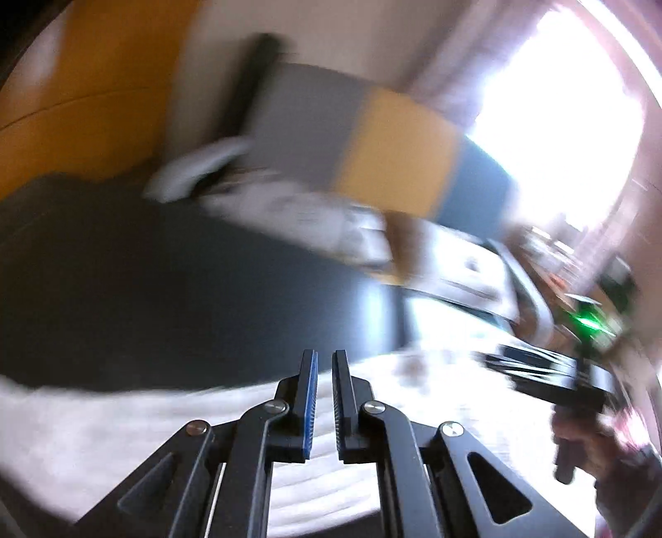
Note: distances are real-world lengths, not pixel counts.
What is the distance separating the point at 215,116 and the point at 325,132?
591mm

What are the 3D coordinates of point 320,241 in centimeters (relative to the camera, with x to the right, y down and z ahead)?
(-1.4, -12.3, 65.8)

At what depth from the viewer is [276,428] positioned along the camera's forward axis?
7.2 cm

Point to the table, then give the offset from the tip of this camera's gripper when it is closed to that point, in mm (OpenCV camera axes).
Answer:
(166, 269), offset (-166, -55, 97)

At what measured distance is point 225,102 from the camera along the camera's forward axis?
73.7 cm

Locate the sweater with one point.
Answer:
(124, 422)

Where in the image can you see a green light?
(588,321)

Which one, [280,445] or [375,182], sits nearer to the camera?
[280,445]

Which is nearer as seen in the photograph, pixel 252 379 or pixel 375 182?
pixel 252 379

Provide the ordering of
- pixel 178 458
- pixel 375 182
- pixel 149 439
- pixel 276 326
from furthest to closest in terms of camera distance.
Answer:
pixel 375 182
pixel 276 326
pixel 149 439
pixel 178 458

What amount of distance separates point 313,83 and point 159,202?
0.753 meters

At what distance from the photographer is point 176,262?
0.240 meters

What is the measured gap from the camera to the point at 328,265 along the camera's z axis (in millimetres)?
332

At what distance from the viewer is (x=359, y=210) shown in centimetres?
73.4

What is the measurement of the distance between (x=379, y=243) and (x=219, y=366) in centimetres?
61.3

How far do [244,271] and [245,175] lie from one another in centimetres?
49.9

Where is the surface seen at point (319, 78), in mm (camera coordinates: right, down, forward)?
(-25, -762, 688)

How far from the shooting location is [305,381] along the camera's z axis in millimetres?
95

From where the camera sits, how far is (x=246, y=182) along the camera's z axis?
627 millimetres

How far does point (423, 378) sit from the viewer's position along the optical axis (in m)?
0.221
